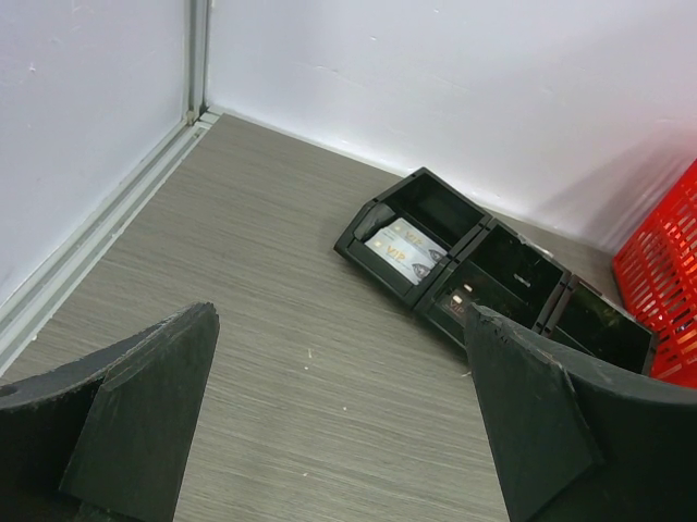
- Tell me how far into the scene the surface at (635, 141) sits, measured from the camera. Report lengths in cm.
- 62.6 cm.
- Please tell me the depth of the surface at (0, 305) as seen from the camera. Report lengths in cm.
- 40.2 cm.
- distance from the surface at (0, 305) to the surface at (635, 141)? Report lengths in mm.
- 818 mm.
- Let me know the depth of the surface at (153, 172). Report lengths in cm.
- 59.3 cm.
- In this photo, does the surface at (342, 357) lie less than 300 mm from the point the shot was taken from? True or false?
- False.
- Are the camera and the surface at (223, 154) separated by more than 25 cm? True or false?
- True.
